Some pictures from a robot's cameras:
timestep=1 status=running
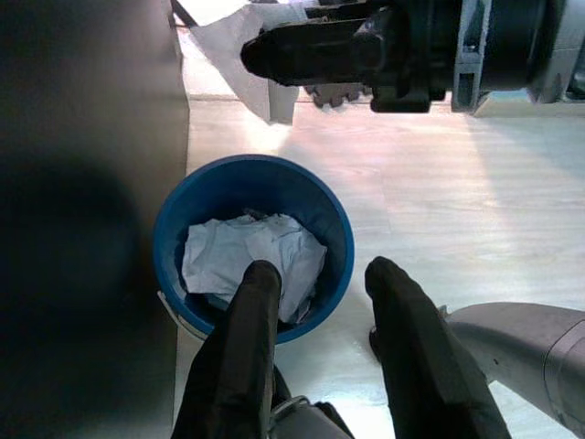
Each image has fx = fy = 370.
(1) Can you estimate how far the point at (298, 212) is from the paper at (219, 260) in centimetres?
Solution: Approximately 16 centimeters.
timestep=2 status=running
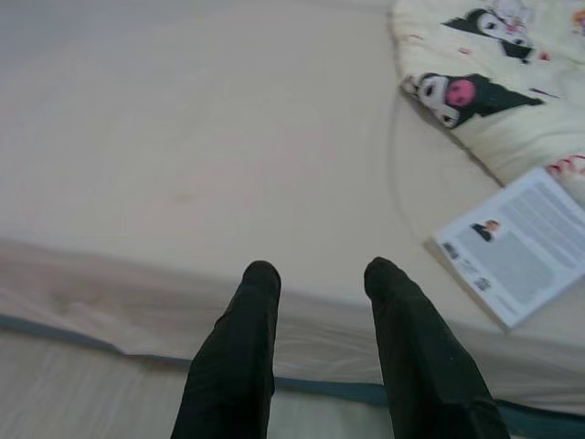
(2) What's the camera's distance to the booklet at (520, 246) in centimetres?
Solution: Approximately 46 centimeters.
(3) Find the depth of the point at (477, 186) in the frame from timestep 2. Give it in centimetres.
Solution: Approximately 56 centimeters.
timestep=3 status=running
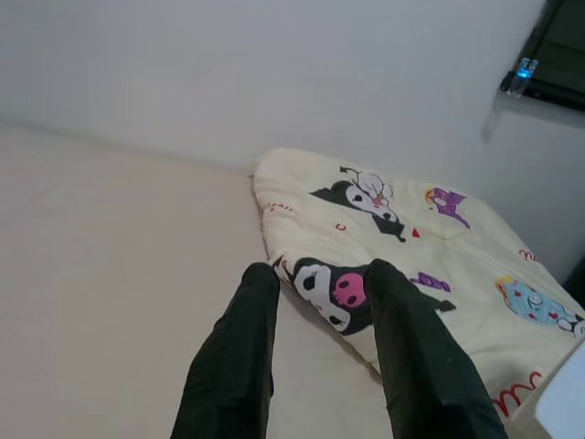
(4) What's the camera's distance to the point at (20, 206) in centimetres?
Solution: Approximately 54 centimeters.
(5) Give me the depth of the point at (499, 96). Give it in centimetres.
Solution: Approximately 89 centimeters.
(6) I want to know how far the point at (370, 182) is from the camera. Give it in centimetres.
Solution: Approximately 84 centimeters.
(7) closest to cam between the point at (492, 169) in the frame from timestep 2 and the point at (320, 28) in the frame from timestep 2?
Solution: The point at (492, 169) in the frame from timestep 2.
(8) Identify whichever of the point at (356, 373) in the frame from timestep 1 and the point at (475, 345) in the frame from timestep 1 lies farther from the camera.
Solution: The point at (356, 373) in the frame from timestep 1.
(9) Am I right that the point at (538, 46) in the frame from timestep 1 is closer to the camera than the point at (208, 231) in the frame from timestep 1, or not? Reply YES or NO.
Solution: YES.
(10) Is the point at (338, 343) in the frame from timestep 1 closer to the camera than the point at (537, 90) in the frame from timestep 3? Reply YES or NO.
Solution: YES.
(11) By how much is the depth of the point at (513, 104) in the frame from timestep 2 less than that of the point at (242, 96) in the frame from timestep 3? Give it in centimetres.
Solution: 27 centimeters.
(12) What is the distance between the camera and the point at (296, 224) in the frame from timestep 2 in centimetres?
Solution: Approximately 50 centimeters.
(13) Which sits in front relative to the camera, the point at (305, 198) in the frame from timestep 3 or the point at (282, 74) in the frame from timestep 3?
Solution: The point at (305, 198) in the frame from timestep 3.
